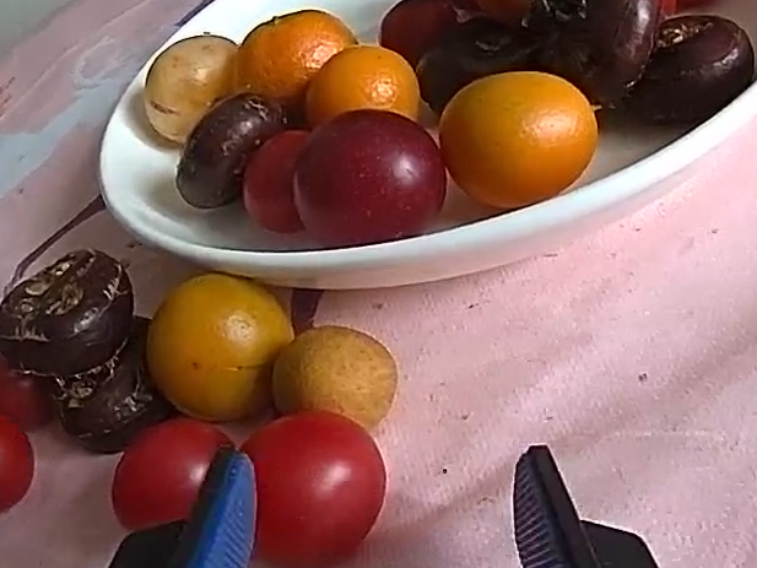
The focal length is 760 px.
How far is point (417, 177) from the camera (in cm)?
18.4
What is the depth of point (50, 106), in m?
0.41
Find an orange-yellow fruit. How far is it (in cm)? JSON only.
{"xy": [365, 80], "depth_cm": 21.9}
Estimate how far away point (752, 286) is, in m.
0.17
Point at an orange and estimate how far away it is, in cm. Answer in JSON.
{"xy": [514, 135], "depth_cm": 18.1}
